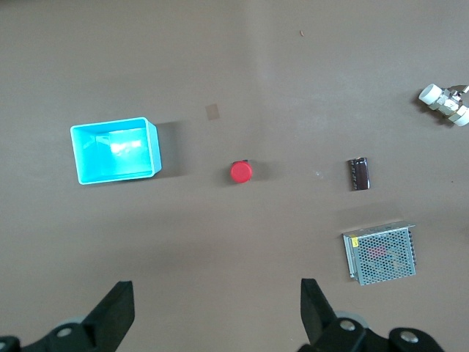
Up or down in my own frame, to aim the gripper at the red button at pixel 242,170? Up.
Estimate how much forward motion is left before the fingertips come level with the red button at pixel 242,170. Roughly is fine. 35 centimetres.
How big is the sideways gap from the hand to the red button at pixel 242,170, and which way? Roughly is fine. Right: 2 centimetres.
